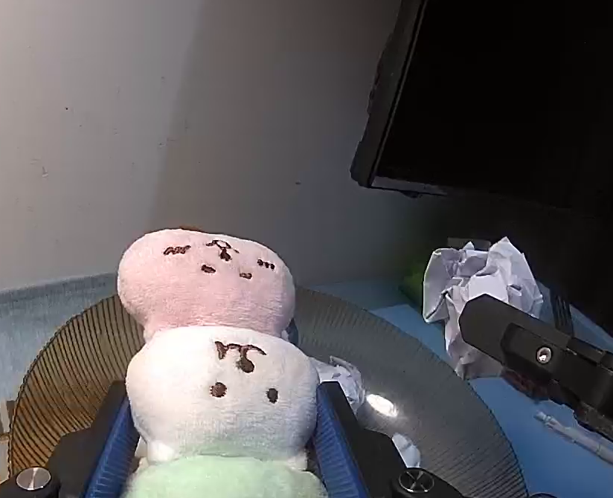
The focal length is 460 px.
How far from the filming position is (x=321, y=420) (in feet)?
0.357

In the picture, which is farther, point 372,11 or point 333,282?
point 333,282

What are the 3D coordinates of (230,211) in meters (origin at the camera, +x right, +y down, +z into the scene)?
(-0.062, -0.031, 0.373)

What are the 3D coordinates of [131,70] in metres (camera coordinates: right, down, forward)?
(-0.108, -0.116, 0.262)

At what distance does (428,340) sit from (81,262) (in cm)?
35.2

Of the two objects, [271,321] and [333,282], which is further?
[333,282]

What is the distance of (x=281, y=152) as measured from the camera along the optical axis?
1.227 ft

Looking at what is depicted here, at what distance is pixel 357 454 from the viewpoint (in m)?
0.090

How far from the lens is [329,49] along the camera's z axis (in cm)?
34.9

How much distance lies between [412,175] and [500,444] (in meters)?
0.187

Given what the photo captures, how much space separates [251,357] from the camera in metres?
0.108

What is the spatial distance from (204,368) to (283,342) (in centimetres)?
2.5

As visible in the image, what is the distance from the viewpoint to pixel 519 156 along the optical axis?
0.404 metres

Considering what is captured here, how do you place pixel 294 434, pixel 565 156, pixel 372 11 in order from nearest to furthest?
pixel 294 434
pixel 372 11
pixel 565 156

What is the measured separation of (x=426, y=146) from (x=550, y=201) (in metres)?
0.303

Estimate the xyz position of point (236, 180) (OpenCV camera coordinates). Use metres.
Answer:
(-0.055, -0.055, 0.360)

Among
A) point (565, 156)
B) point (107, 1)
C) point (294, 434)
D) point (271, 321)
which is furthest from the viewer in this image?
point (565, 156)

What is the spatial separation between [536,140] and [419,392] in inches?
11.19

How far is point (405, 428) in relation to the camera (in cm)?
28.2

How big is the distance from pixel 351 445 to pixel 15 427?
0.463 feet

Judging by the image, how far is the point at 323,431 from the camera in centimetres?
10.6

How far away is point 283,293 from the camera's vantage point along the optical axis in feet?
0.435
